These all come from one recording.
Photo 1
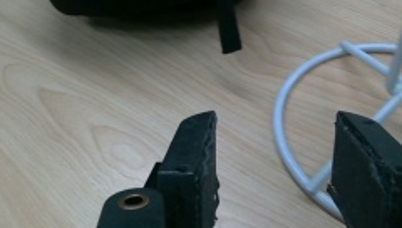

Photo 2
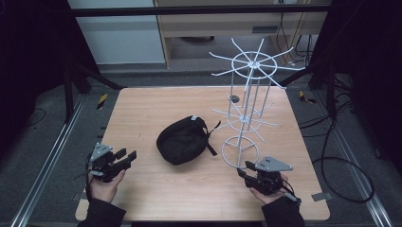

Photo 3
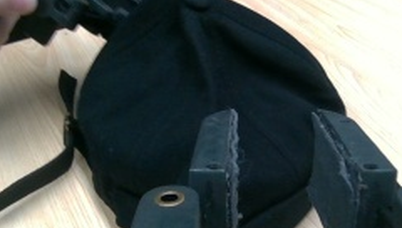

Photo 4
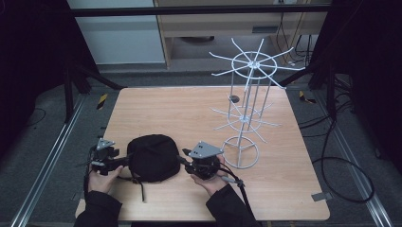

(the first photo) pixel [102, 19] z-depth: 29.7 cm
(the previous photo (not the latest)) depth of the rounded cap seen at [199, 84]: 19.8 cm
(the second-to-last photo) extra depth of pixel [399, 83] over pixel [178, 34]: 9.7 cm
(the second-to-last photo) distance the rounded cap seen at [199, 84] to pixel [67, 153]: 11.5 cm
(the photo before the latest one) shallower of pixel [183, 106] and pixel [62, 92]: pixel [183, 106]
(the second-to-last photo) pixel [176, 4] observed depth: 21.3 cm
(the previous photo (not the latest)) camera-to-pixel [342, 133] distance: 8.7 cm
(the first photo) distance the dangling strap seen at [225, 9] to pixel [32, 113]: 13.5 cm
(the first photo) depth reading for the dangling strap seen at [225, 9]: 21.0 cm
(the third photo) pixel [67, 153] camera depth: 25.7 cm
